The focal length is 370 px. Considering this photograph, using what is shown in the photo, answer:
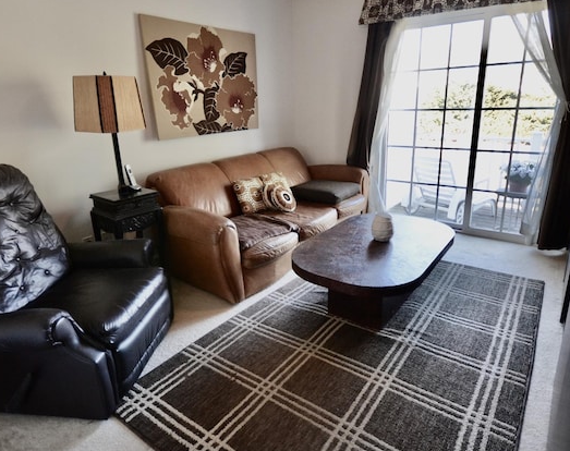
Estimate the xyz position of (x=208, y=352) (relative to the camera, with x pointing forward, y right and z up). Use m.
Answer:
(2.16, -0.43, -0.72)

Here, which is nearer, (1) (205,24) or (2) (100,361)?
(2) (100,361)

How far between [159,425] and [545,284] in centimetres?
278

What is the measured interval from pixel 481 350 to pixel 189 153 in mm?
2791

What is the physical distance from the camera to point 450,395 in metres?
1.77

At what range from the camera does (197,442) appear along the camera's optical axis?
160 centimetres

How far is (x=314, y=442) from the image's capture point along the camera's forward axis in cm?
157

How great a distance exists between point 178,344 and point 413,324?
1.45 m

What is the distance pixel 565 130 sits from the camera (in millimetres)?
2956

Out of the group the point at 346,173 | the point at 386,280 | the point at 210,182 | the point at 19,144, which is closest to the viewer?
the point at 386,280

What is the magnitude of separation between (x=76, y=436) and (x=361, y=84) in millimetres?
3767

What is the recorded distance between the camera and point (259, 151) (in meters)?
4.06

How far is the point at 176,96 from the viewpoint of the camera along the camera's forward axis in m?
3.20

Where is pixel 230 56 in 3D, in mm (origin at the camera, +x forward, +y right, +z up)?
(3568, -527, 1655)

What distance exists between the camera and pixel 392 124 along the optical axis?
4.05m

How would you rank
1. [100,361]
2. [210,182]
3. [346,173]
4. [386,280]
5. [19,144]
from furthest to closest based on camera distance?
[346,173] → [210,182] → [19,144] → [386,280] → [100,361]

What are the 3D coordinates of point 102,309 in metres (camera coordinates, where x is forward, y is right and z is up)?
(1.80, -0.86, -0.40)

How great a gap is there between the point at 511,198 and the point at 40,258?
12.7 ft

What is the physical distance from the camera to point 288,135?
181 inches

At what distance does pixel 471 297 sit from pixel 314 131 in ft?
8.90

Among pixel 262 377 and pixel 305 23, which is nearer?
pixel 262 377

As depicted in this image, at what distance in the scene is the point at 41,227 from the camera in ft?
7.26

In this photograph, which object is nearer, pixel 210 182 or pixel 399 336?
pixel 399 336
